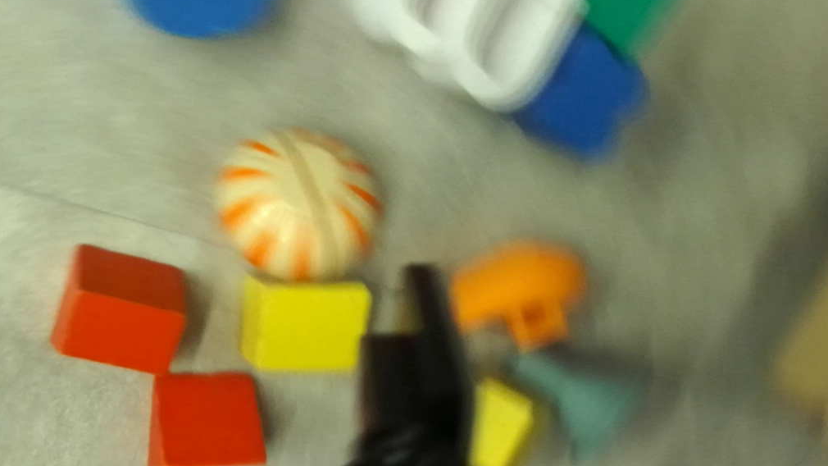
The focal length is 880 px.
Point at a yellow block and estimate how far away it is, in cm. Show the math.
Location: (306, 325)
Endpoints: (303, 372), (308, 283)
Size in the image = √((308 - 303)² + (372 - 283)²) = 89 px
Physical size ≈ 3.4 cm
Depth = focal length · physical size / size in the image = 880 · 3.4 / 89 = 33.6 cm
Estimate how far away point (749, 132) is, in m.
0.39
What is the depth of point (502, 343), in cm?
38.6
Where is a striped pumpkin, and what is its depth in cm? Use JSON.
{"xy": [298, 205], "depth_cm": 29.3}
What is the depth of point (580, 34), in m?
0.31
